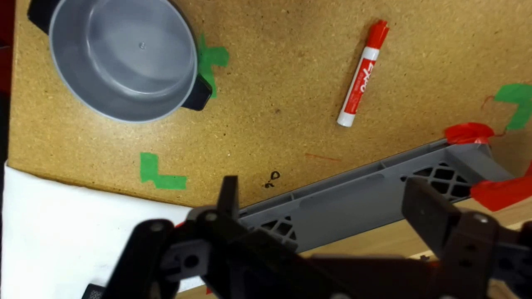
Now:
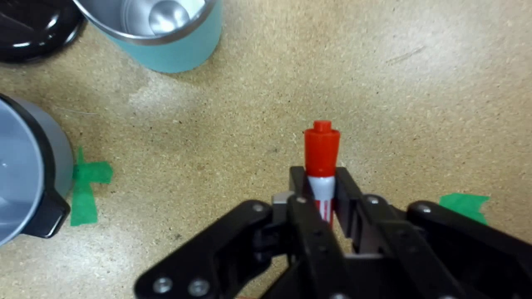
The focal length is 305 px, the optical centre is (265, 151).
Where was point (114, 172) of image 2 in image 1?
[230, 56]
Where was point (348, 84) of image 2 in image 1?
out of view
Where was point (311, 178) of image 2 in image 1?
moved
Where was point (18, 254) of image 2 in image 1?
[160, 119]
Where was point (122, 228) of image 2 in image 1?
[235, 103]
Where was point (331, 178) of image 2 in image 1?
moved
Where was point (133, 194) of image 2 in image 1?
[245, 76]
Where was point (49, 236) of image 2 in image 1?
[201, 109]
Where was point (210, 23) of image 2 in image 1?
out of view
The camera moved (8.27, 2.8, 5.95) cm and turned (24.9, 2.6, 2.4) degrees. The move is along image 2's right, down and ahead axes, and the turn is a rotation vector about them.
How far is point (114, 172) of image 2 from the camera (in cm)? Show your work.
Match in image 1: (230, 56)
Lens distortion: small
Corrected for the turn = (230, 56) rotated by (-24.9, -2.6, -2.4) degrees = (216, 193)
Shift in x = 216 − 114 = 102 px
Pixels from centre = 216 − 265 = -49 px
Depth = (focal length × move right − pixels from centre × move ahead) ÷ shift = (305 × 8.27 − (-49) × 5.95) ÷ 102 = (2522.35 − (-291.55)) ÷ 102 = 2813.9 ÷ 102 = 27.6 cm
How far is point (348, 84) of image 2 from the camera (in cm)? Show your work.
Match in image 1: out of view, so can't triangulate
Depth by eye ≈ 30.1 cm
